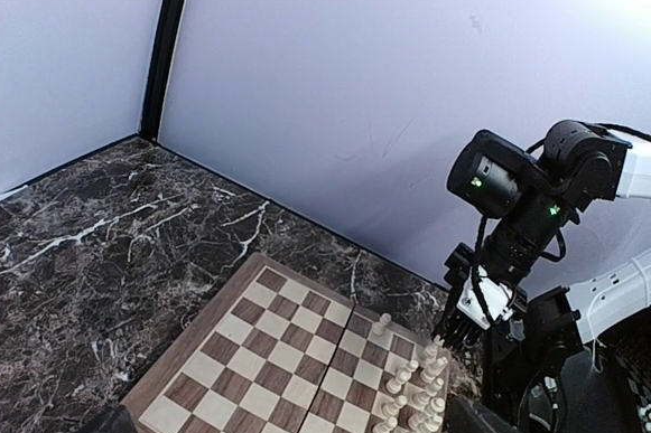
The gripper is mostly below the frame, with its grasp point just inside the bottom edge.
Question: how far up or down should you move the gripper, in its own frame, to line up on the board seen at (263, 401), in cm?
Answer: 19.2 centimeters down

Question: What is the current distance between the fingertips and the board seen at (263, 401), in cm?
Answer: 25.8 centimeters

